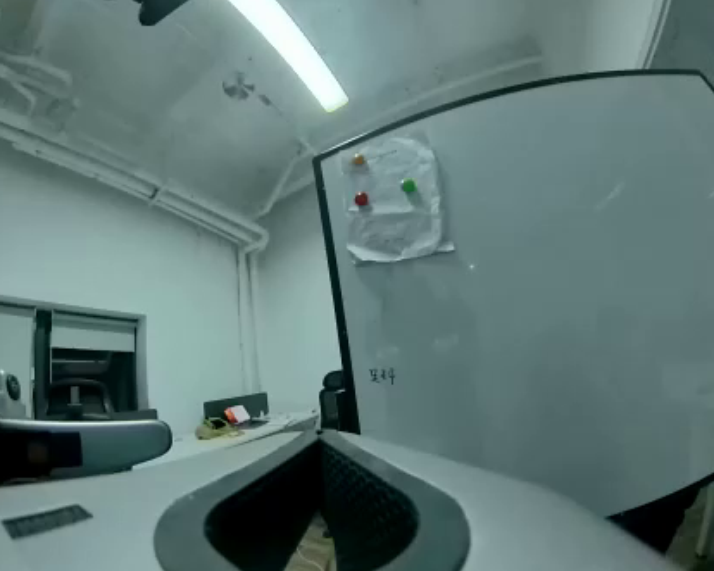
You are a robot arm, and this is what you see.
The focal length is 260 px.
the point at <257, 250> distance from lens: 3.10 meters.
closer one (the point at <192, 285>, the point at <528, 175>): The point at <528, 175>.
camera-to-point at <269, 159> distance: 2.84 meters.
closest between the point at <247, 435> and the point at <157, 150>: The point at <247, 435>.
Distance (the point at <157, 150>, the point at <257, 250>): 1.64 meters.
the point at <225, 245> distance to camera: 2.87 meters.
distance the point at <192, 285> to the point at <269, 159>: 1.71 meters.
